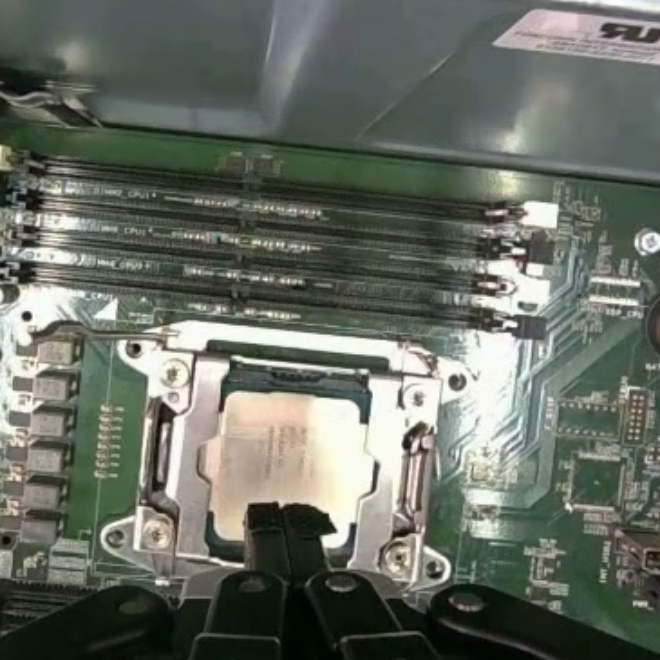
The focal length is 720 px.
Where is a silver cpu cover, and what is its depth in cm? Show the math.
Pixel: (225, 451)
Edge pixels: (144, 446), (432, 471)
Span in the image = sqrt((432 - 144)^2 + (471 - 446)^2) = 289 px
Actual span ≈ 8.3 cm
Depth = focal length * actual span / span in the image = 720 * 8.3 / 289 = 20.7 cm
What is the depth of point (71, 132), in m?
0.20
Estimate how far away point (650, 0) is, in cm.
5.9
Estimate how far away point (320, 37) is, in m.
0.12
